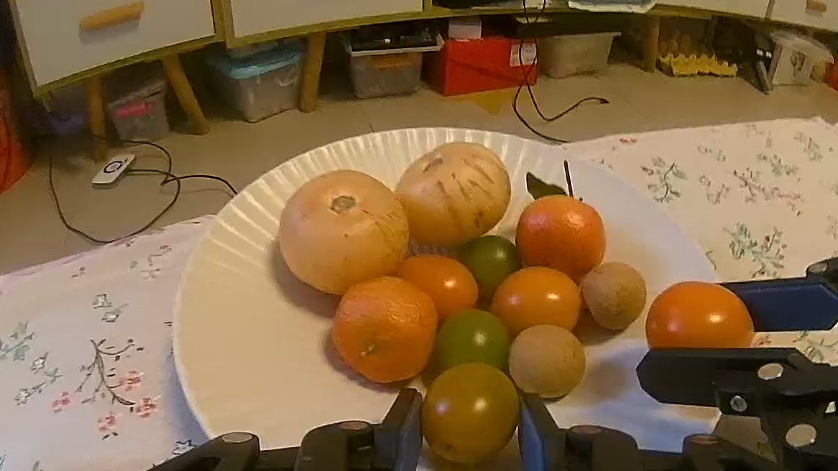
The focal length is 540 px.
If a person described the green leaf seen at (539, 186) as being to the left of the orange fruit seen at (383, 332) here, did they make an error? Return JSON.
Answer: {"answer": "yes"}
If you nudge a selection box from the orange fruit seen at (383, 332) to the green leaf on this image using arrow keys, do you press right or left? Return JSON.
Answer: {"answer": "right"}
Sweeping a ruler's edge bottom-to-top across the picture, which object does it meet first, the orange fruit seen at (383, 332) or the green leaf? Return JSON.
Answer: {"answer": "the orange fruit"}
